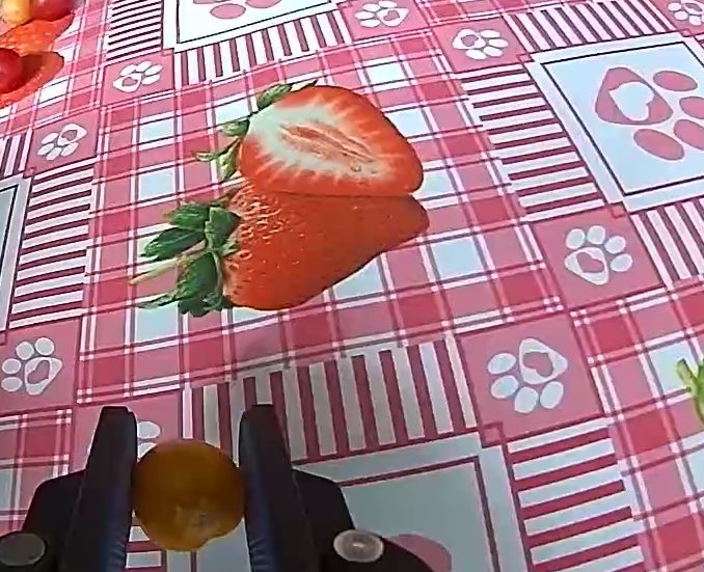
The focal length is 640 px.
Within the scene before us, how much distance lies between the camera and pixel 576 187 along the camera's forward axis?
17.6 cm

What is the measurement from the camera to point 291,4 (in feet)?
0.798

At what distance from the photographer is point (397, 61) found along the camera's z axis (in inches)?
8.38

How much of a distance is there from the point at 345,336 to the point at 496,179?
66mm

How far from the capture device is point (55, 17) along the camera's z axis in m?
0.267

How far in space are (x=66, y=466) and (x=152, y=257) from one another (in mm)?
65

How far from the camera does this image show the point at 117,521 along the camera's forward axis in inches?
3.08

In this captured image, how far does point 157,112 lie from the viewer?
215 millimetres

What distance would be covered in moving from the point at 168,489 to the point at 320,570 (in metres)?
0.039

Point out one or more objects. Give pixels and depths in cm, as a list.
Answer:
- small orange fruit (188, 495): 10.1 cm

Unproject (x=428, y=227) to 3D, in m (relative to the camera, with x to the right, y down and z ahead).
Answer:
(0.021, -0.015, 0.173)

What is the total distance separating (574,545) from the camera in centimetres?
12.2

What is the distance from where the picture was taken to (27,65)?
0.250m

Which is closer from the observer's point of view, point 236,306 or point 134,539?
point 134,539

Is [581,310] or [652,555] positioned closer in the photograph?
[652,555]

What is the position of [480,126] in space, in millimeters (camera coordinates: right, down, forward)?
(42, -48, 193)

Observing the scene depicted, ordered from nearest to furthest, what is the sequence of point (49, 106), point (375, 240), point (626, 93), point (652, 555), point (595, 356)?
point (652, 555) < point (595, 356) < point (375, 240) < point (626, 93) < point (49, 106)

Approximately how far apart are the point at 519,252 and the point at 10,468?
0.472ft
